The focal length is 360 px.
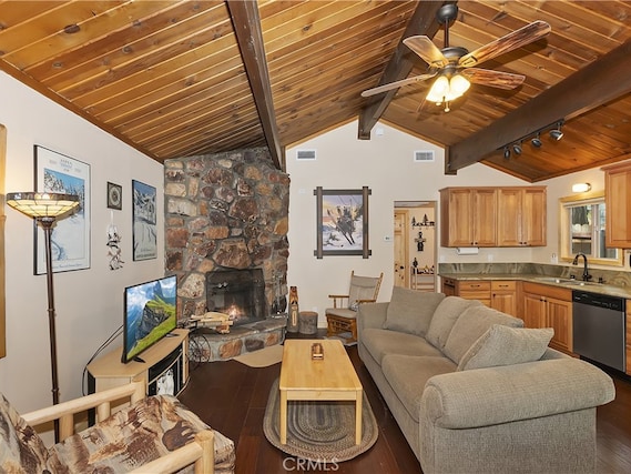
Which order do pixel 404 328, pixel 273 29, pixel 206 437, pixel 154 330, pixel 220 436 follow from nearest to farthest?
pixel 206 437 → pixel 220 436 → pixel 273 29 → pixel 154 330 → pixel 404 328

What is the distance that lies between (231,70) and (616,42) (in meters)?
2.87

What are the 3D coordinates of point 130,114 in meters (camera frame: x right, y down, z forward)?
(-1.54, -1.01, 2.96)

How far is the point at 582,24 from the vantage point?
2725mm

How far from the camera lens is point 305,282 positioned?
234 inches

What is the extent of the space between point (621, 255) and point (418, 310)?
2677mm

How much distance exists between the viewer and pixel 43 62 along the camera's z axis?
1.99m

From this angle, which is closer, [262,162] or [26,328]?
[26,328]

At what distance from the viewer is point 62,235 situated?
2449mm

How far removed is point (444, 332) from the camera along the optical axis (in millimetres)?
3234

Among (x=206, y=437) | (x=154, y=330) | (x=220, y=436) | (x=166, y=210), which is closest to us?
(x=206, y=437)

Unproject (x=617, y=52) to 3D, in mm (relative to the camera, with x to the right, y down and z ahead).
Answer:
(2246, -1375, 2813)

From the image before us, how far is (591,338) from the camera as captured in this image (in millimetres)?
3993

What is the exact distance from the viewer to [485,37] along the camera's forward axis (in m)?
3.27

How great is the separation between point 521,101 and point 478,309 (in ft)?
7.95

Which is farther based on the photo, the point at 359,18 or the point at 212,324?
the point at 212,324

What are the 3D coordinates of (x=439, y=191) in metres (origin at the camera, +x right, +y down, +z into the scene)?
(2.04, -0.75, 6.08)

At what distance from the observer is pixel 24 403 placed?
209 centimetres

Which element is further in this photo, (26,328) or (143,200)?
(143,200)

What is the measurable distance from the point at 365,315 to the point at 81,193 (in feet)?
9.63

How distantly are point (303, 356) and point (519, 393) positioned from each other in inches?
63.6

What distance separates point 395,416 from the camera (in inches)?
104

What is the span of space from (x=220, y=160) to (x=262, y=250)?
144 centimetres
